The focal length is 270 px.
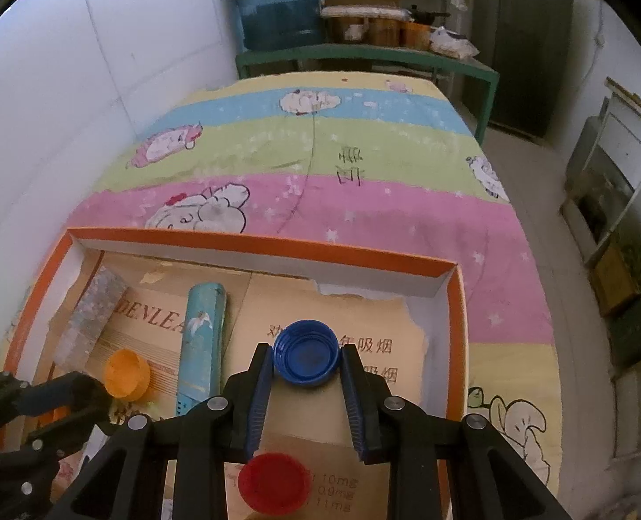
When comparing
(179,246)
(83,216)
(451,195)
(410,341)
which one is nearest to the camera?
(410,341)

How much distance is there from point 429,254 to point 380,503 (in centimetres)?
14.6

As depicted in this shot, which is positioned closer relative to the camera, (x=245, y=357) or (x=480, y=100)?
(x=245, y=357)

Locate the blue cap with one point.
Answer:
(307, 358)

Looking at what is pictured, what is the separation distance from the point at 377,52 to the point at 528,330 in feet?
2.62

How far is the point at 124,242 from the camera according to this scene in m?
0.16

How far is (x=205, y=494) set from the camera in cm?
3.9

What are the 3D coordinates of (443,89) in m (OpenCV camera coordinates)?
(0.853, -1.194, 1.471)

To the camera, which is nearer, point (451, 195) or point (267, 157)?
point (451, 195)

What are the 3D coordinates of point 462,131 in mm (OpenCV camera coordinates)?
(178, -165, 281)

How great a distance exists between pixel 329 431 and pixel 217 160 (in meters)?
0.25

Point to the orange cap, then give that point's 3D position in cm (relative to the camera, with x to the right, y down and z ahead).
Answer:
[127, 372], at (-10.6, 6.0, 11.3)

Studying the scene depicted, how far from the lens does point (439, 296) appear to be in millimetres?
132

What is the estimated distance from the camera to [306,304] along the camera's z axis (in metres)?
0.15

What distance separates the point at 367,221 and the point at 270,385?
0.413 feet

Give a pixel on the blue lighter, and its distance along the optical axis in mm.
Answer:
(204, 345), 121 mm

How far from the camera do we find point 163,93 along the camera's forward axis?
402mm

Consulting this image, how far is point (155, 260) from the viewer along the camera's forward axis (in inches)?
6.71

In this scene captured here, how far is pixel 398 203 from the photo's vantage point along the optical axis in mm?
196

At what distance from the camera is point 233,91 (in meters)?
0.41
